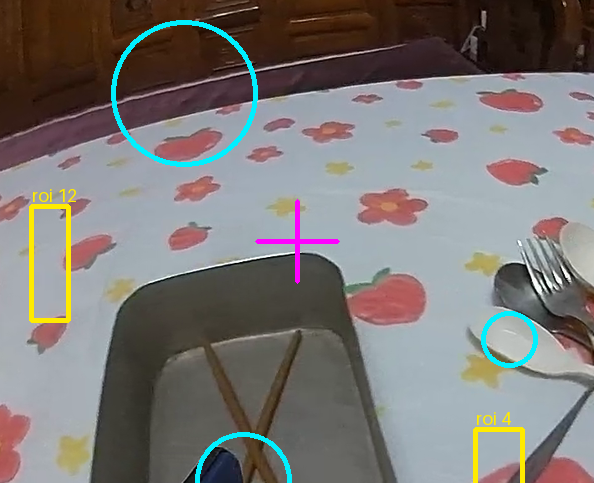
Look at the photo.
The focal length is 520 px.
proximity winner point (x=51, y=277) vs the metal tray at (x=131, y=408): The metal tray at (x=131, y=408)
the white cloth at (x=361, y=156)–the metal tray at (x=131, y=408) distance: 32.2cm
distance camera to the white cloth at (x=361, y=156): 48.2cm
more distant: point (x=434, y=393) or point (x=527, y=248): Point (x=527, y=248)
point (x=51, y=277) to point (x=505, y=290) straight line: 35.8cm
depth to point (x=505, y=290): 28.0cm
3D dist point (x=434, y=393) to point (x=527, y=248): 13.1cm
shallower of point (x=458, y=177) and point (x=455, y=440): Point (x=455, y=440)
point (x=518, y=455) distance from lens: 21.1cm
